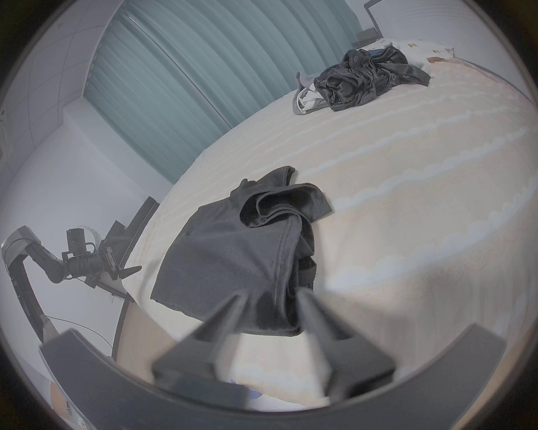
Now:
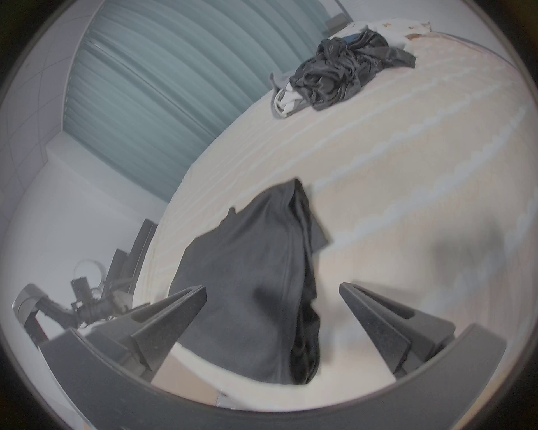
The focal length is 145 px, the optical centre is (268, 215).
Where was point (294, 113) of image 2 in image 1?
[313, 111]
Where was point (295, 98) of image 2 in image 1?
[316, 97]
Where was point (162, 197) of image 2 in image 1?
[169, 178]
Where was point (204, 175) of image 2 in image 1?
[218, 158]
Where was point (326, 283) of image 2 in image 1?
[324, 240]
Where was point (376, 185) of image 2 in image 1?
[375, 167]
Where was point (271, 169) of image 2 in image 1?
[285, 153]
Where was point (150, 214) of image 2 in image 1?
[154, 193]
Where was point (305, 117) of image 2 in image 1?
[323, 115]
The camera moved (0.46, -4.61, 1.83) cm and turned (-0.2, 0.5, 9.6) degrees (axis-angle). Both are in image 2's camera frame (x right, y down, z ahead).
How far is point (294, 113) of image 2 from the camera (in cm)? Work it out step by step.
Match in image 1: (313, 111)
Lens distortion: too large to triangulate
Depth by eye ~ 33.7 cm
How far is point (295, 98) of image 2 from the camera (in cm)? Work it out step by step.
Match in image 1: (316, 97)
Lens distortion: too large to triangulate
Depth by eye ~ 29.5 cm
